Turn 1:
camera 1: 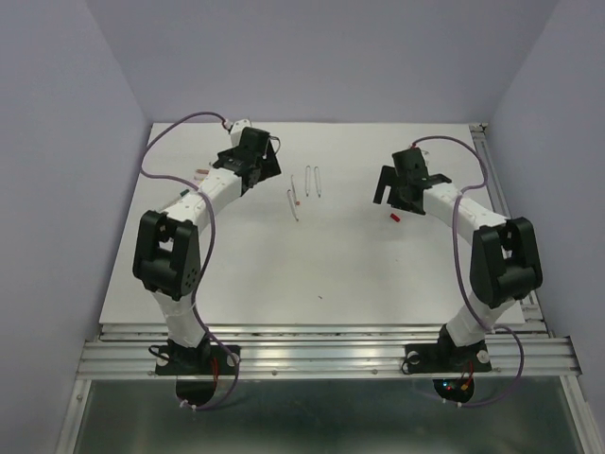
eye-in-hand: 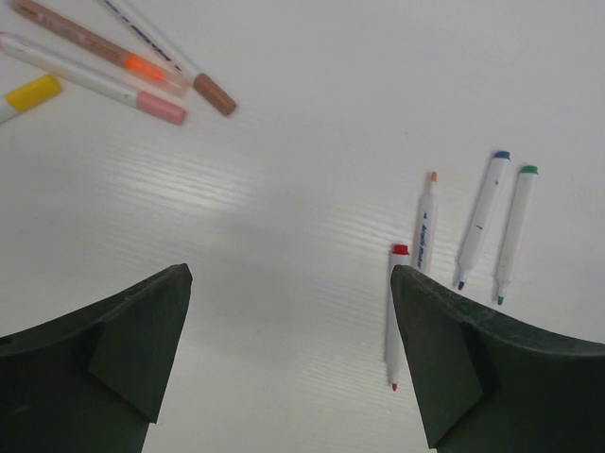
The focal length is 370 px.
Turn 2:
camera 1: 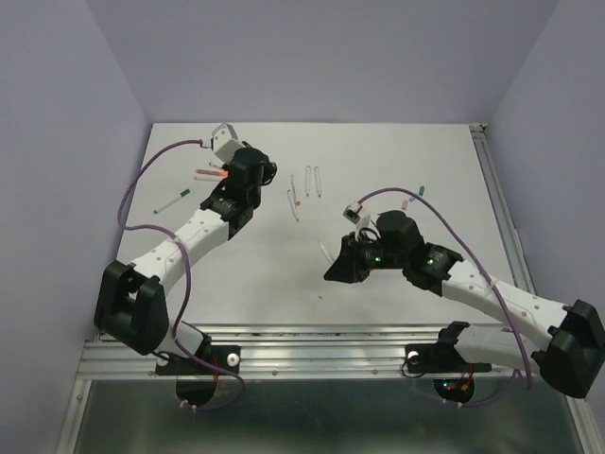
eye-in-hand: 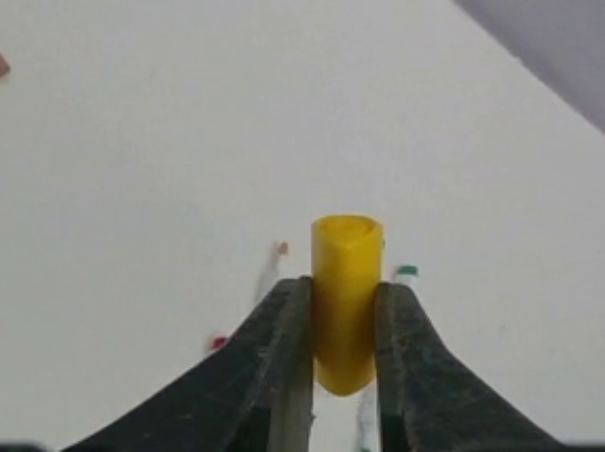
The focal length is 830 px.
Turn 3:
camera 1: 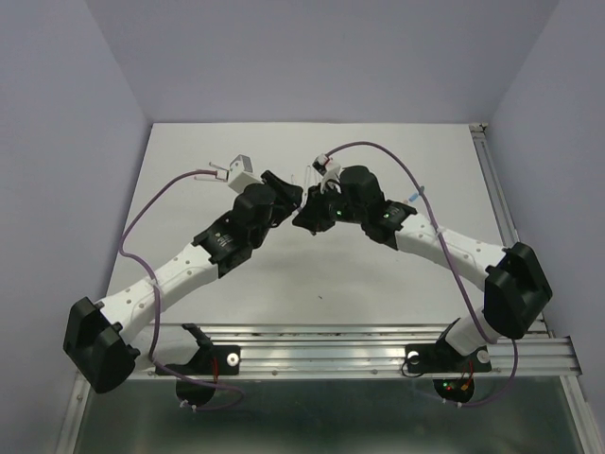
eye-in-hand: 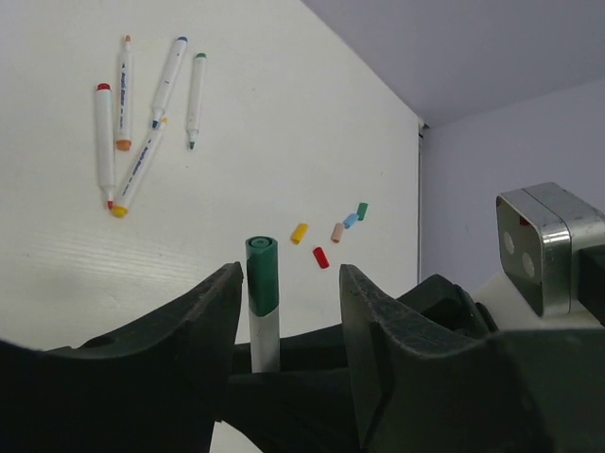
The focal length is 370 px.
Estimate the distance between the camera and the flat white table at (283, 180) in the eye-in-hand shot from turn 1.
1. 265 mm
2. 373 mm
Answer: 1
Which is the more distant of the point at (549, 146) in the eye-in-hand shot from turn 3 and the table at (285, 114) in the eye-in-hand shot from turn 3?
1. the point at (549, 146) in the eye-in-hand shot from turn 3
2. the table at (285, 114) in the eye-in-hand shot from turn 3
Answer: 1
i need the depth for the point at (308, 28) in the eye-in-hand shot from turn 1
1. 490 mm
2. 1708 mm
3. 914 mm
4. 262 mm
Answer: 4
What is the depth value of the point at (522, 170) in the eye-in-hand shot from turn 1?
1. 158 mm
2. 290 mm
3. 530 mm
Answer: 2
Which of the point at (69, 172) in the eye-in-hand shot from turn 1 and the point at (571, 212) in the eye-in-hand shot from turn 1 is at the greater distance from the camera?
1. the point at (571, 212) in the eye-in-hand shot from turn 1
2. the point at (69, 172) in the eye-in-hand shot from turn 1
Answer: 1
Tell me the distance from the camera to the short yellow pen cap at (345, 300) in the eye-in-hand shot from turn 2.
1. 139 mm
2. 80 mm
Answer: 1
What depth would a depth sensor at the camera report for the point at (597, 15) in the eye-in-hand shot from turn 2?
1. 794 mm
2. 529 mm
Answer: 2
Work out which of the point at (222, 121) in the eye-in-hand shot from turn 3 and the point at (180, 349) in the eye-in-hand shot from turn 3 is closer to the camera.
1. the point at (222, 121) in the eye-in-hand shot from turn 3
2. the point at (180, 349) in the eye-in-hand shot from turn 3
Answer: 2
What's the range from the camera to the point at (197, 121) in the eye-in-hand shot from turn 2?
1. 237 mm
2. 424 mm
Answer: 2
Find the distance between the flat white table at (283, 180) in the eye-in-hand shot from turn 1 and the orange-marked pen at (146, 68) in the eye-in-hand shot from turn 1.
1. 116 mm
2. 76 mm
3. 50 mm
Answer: 1
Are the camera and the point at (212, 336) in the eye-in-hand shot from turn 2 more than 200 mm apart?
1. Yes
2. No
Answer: 1
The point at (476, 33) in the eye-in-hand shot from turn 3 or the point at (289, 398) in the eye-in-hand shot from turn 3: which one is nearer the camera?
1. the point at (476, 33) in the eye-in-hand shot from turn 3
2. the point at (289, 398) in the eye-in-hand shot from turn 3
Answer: 2
